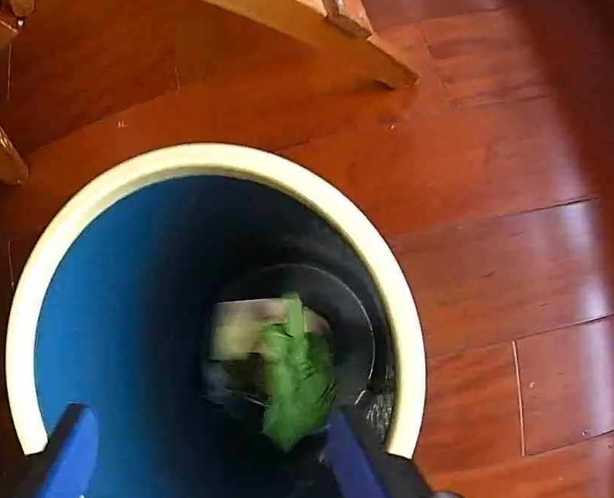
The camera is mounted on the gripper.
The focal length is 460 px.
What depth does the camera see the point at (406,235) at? 466 mm.
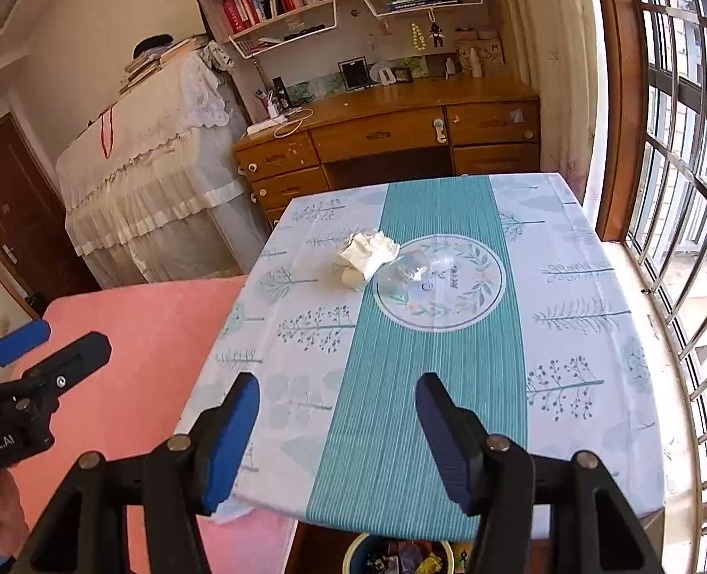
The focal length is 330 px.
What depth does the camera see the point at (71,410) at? 643 mm.
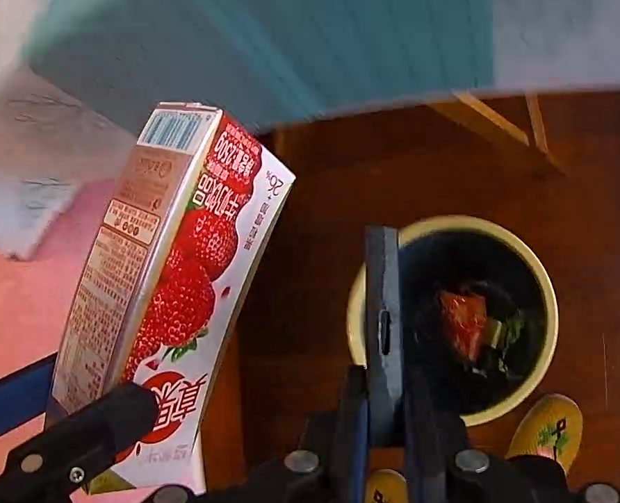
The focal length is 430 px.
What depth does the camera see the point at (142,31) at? 163 mm.
